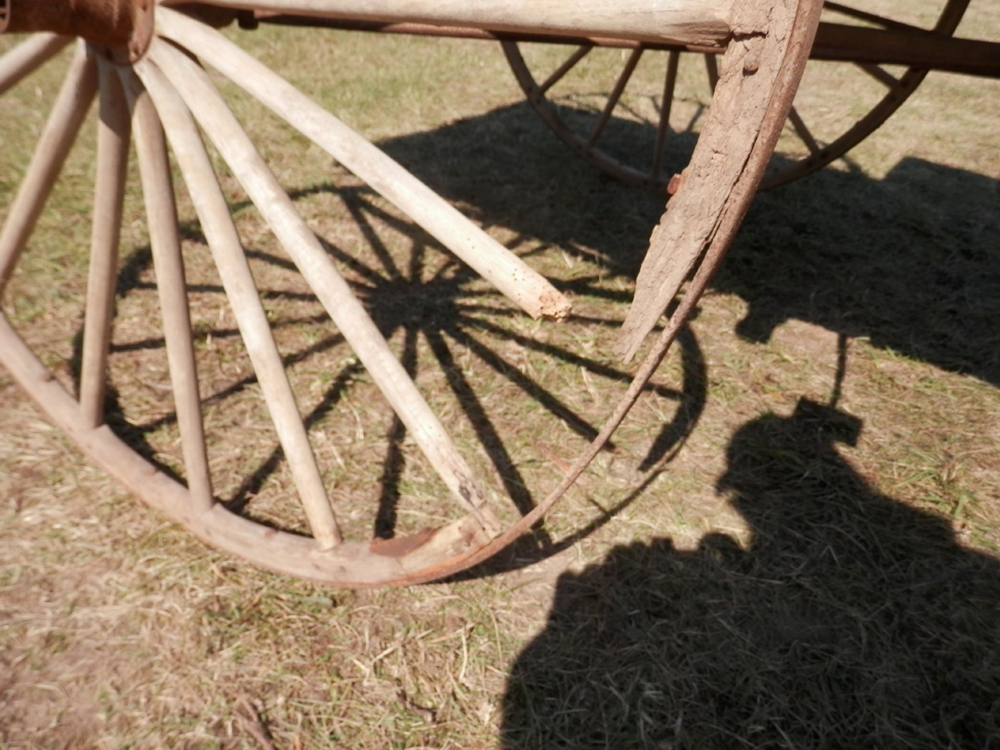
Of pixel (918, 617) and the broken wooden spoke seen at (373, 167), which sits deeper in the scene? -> Pixel (918, 617)
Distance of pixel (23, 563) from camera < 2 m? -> Yes
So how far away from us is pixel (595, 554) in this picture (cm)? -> Approx. 105.6 cm
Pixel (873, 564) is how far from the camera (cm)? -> Approx. 104.7 cm
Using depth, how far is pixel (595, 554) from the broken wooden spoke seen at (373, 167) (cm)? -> Approx. 52.9 cm
